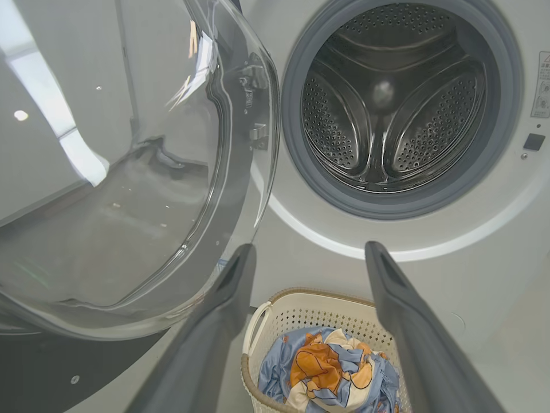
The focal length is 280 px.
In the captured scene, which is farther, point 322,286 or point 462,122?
point 322,286

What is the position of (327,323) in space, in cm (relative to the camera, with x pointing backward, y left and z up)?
(-48.4, -9.2, -19.8)

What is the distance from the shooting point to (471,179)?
1.158 ft

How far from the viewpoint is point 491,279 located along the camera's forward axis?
399mm

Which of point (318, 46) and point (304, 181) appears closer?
point (318, 46)

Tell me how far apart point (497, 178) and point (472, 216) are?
2.44 inches

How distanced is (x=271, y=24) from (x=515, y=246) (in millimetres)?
443

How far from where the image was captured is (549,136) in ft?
1.00

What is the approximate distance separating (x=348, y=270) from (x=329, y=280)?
4.1 cm

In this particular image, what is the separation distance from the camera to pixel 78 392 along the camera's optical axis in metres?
0.23

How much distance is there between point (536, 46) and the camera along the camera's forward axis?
0.27 metres

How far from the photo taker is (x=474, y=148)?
34.1 cm

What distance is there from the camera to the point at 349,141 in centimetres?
40.2

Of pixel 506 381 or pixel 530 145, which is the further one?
pixel 506 381

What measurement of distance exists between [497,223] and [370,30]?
307 millimetres

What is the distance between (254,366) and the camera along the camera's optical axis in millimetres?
402

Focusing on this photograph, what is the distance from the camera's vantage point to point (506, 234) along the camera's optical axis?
361 millimetres

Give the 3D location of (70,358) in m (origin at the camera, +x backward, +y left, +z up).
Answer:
(-0.216, 0.146, -0.109)

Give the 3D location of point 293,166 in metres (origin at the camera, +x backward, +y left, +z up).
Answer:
(-0.429, -0.029, 0.061)

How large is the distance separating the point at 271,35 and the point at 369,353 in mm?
447

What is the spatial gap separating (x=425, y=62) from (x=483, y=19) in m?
0.07
